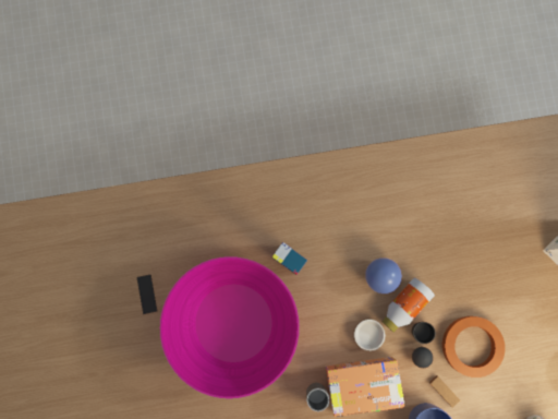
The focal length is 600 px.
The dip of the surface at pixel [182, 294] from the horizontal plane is 63 degrees.
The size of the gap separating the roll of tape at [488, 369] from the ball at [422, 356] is 2.5 centimeters.
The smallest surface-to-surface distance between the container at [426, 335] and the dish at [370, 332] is 5.2 centimeters.
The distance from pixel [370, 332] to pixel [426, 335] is 10.8 centimeters.
